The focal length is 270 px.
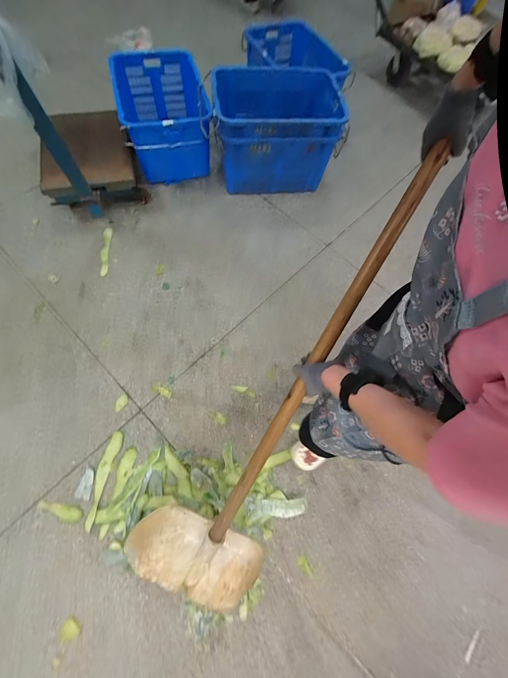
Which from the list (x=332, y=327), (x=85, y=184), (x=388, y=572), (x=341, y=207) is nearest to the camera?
(x=332, y=327)

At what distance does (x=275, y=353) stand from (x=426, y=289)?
102.6 cm

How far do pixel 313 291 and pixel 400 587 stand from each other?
130.3cm

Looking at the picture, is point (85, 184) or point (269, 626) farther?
point (85, 184)

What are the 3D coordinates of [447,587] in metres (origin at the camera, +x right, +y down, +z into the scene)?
(0.723, 0.927, 1.011)

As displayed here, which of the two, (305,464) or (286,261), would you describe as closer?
(305,464)

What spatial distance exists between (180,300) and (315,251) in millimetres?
849

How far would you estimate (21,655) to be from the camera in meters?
0.891

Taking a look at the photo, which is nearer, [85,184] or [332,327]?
[332,327]

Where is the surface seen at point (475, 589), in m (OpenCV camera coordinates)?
(0.825, 0.932, 1.012)

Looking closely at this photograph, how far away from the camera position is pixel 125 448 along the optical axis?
111.9cm

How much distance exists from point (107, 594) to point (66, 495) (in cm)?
37.3

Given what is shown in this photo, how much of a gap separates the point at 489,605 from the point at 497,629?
68 millimetres

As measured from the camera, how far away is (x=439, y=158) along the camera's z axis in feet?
1.645

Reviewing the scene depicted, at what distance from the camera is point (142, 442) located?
1.139 meters

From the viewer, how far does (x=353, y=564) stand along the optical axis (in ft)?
3.409

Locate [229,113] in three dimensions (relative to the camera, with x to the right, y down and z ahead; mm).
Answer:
(-129, -1180, 1417)

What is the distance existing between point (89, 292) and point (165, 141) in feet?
3.003

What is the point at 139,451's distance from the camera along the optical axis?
112.3 cm

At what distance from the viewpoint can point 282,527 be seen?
1.067 meters

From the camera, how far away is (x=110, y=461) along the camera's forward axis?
1.089 meters

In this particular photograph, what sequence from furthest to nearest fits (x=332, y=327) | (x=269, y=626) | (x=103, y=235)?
(x=103, y=235) → (x=269, y=626) → (x=332, y=327)

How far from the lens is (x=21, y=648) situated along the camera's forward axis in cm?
89.8
